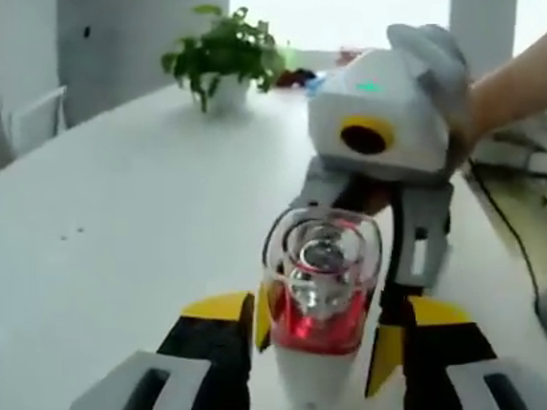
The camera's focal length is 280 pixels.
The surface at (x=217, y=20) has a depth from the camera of 28.5 inches.
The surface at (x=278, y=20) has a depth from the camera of 76.6 inches.
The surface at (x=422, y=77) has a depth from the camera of 4.2 inches.
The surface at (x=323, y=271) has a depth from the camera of 3.8 inches.
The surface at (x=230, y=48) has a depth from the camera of 26.8 inches.
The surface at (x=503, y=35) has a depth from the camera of 56.4 inches.
